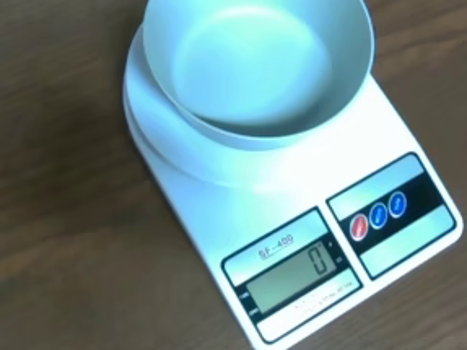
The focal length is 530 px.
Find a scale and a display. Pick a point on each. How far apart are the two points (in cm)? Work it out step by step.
Scale: pixel (316, 215), depth ≈ 31.5 cm
Display: pixel (309, 264), depth ≈ 31.0 cm
Gap in the image plane ≈ 2.9 cm
Depth gap = 31.5 - 31.0 = 0.5 cm
Distance = sqrt(gap in the image plane^2 + depth gap^2) = sqrt(2.9^2 + 0.5^2) = 2.9 cm
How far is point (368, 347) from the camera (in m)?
0.32
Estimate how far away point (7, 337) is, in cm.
30.0
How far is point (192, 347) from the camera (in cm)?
30.8
